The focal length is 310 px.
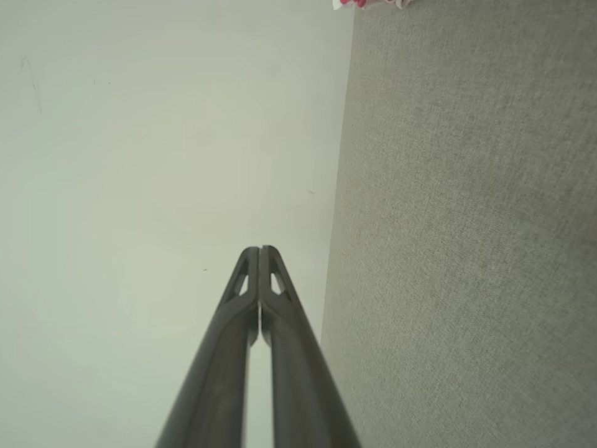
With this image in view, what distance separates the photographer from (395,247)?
0.275m

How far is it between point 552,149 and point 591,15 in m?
0.053

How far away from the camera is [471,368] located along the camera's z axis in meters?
0.187

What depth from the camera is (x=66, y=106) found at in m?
0.435

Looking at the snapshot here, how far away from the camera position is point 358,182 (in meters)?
0.373

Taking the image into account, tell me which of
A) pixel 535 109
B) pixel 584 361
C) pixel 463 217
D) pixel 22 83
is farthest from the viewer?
pixel 22 83

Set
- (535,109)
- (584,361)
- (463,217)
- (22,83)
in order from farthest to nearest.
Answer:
(22,83), (463,217), (535,109), (584,361)

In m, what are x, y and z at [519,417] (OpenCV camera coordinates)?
(0.115, 0.101, 0.156)

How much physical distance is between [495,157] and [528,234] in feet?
0.150

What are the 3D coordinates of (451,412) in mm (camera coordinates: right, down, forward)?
(103, 127, 201)

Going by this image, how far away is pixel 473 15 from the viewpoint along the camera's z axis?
0.633ft

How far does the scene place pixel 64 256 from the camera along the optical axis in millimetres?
489

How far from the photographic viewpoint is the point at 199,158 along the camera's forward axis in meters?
0.496

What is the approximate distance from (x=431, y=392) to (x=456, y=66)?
0.738 ft

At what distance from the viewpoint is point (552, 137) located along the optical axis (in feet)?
0.476

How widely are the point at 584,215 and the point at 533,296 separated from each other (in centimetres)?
4.4

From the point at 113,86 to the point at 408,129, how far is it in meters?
0.428

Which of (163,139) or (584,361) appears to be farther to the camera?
(163,139)

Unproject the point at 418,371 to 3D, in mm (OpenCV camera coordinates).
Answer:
(94, 116, 237)

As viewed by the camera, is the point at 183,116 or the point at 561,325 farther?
the point at 183,116

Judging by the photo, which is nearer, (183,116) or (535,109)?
(535,109)

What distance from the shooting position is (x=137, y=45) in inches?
17.03

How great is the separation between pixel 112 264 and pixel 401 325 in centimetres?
48.5
